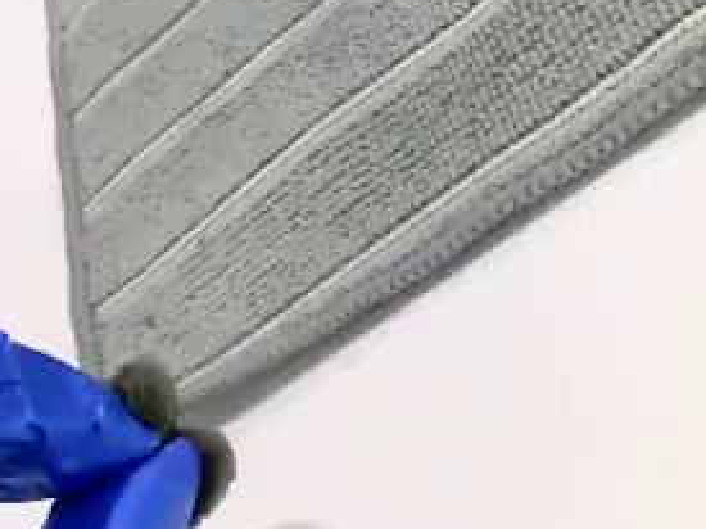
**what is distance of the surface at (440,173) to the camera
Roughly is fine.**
~6 inches

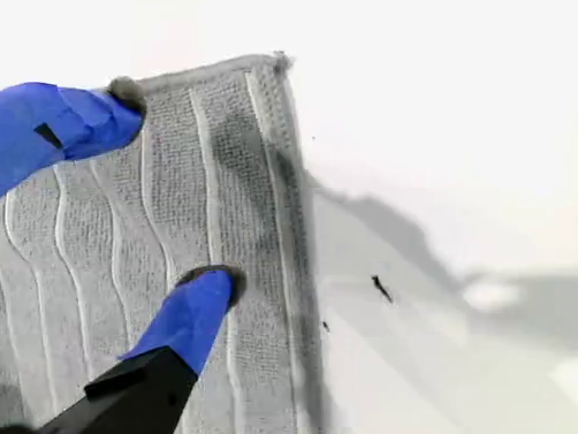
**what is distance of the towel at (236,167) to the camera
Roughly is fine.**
~7 inches

